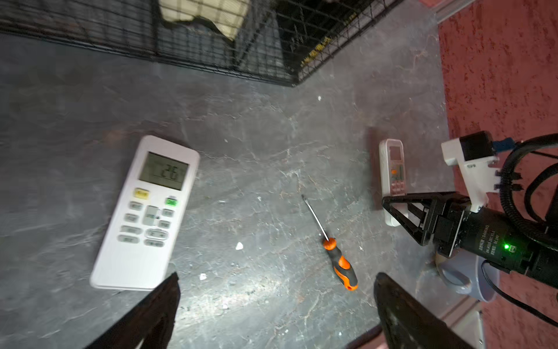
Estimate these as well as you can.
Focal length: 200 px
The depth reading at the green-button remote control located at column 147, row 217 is 18.2 cm.
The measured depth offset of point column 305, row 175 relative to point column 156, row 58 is 8.7 cm.
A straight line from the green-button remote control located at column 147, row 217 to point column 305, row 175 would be 20.1 cm long.
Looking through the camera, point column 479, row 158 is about 23.5 cm away.
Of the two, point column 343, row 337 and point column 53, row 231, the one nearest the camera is point column 53, row 231.
